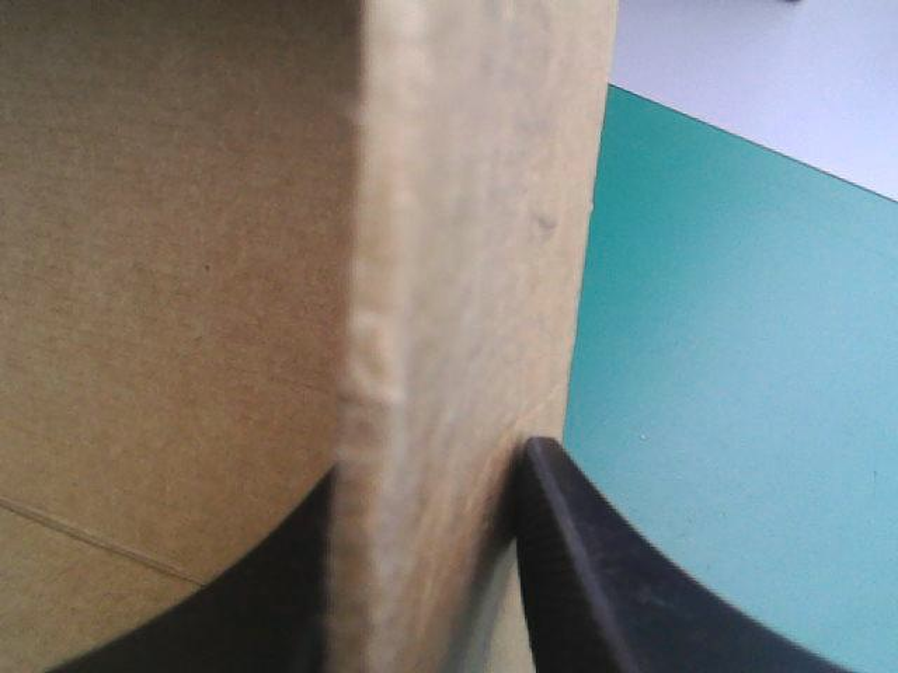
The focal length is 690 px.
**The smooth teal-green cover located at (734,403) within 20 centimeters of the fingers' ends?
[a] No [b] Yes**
a

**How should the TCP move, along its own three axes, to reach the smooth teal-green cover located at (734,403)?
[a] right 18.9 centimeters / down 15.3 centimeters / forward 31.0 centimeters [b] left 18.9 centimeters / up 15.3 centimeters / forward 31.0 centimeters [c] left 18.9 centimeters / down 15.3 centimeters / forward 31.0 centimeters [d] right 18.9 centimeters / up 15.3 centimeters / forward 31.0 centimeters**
a

